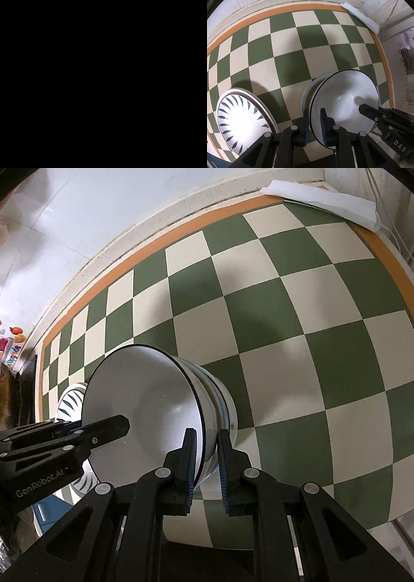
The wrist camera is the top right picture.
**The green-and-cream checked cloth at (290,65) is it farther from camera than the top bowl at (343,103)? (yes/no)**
yes

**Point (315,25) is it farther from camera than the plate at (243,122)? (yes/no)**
yes

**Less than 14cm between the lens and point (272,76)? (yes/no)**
no

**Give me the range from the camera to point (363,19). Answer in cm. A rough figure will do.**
24cm

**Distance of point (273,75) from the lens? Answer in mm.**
198mm

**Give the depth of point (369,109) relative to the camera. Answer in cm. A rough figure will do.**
11cm

